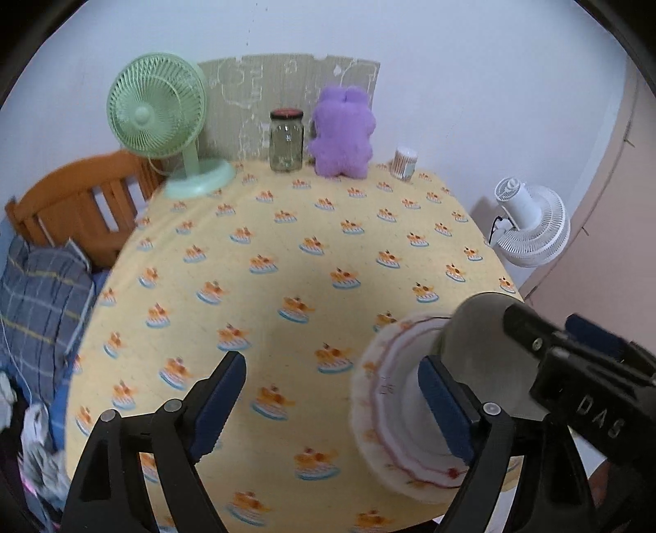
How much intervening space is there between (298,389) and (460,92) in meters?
0.75

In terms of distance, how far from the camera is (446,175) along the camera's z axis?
0.66 m

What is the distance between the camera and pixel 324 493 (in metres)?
0.18

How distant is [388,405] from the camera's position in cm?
19.7

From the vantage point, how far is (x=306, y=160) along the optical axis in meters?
0.57

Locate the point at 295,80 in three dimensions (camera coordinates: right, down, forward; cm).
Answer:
(-7.9, -46.7, 42.8)

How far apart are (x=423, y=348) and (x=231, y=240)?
1.032 ft

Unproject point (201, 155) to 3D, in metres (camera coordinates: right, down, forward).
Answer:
(-0.340, -0.343, 0.534)

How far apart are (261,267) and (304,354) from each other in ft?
0.47

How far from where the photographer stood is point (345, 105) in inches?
17.45

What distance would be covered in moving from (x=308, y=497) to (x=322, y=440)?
2.40 inches

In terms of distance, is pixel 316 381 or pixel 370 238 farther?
pixel 370 238

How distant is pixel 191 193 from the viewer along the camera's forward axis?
17.38 inches

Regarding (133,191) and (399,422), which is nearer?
(399,422)

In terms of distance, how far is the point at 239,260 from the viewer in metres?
0.35

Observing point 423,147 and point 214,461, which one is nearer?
point 214,461

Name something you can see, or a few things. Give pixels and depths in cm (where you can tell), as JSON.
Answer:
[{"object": "green fan", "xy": [158, 110], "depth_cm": 25.5}, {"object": "white fan", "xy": [529, 223], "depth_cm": 56.0}, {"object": "small cup", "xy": [405, 163], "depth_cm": 53.2}, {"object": "purple plush toy", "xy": [342, 131], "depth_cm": 45.8}, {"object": "bowl", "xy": [475, 340]}, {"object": "glass jar", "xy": [286, 141]}]

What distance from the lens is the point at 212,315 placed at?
287 mm
